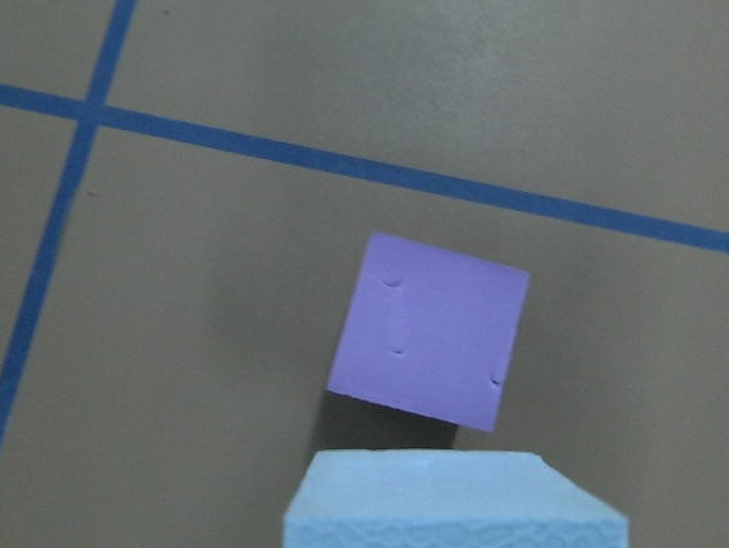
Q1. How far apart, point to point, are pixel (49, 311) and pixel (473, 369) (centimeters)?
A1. Close to 19.2cm.

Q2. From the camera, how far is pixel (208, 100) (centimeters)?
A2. Pixel (208, 100) sits about 28.1cm away.

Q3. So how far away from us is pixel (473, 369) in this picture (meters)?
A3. About 0.206m from the camera.

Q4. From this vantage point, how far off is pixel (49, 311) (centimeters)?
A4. Pixel (49, 311) sits about 26.7cm away.

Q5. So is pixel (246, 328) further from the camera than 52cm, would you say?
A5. no

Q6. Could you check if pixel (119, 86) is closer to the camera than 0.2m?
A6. no

